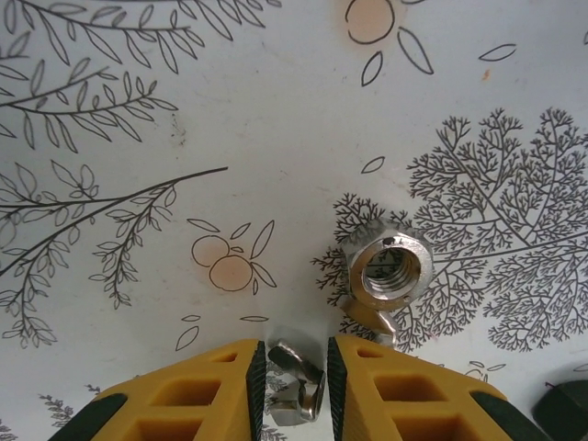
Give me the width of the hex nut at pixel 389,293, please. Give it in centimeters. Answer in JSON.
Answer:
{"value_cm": 1.9}
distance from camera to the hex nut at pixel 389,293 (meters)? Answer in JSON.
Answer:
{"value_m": 0.083}
